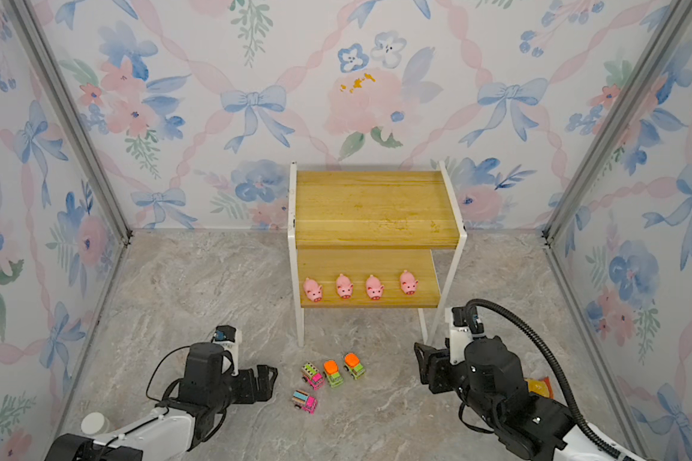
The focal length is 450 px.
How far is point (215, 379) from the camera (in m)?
0.74
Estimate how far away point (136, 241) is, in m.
1.22
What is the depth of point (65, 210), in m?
1.00
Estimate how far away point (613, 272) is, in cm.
102.0
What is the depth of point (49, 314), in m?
0.92
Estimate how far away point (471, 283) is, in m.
1.12
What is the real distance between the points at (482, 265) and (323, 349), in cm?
48.3
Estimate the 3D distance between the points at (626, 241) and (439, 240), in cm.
52.0
